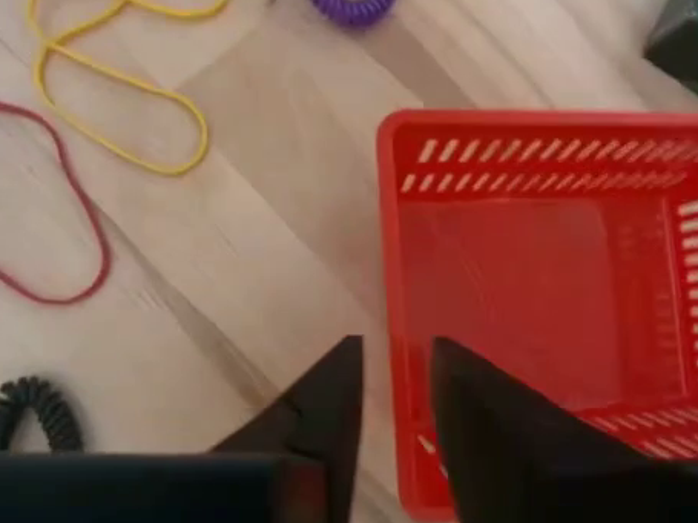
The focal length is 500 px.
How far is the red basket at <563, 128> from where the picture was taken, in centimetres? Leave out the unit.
15.1
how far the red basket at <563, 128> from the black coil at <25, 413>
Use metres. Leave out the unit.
0.197
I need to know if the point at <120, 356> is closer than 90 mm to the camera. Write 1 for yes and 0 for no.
0
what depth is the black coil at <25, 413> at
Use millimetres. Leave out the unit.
167
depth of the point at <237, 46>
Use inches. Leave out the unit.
7.7
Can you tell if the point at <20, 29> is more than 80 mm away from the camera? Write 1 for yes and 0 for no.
1
